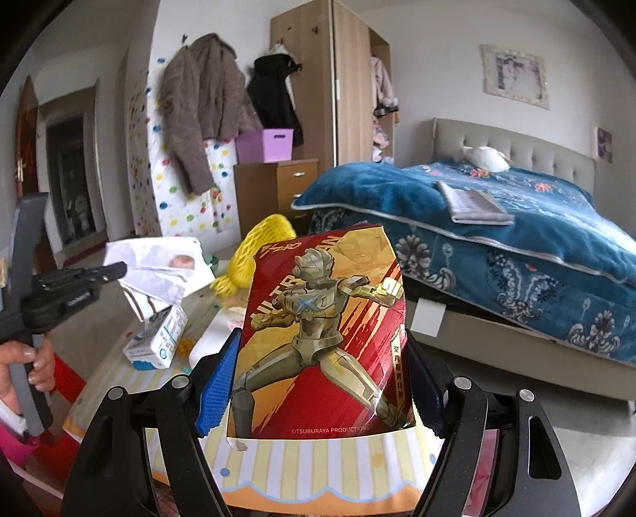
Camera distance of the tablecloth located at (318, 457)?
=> Approximately 0.179 m.
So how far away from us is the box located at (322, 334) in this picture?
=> 0.102 m from the camera.
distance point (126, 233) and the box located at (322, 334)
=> They're about 3.242 m apart.
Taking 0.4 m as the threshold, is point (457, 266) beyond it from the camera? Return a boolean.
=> True
